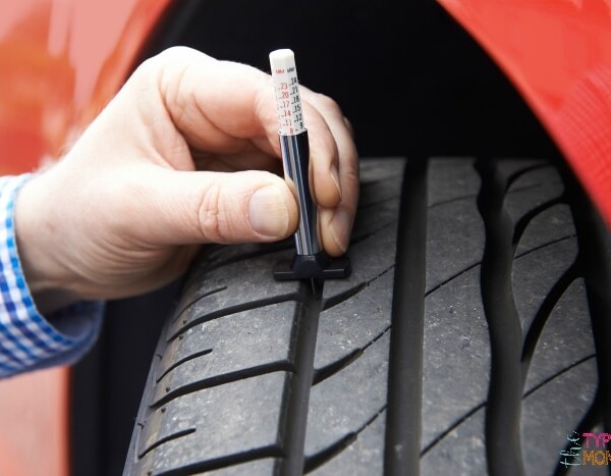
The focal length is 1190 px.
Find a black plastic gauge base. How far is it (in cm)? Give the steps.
Pixel: (313, 267)
Edges: (274, 270), (350, 266)
Size in pixels = √((350 − 274)² + (270 − 266)²) = 76 px
True size ≈ 2.5 cm
Distance = focal length × true size ÷ size in pixels = 1190 × 2.5 ÷ 76 = 39.1 cm
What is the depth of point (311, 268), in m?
0.389
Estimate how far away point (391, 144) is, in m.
0.501
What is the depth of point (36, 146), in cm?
43.8
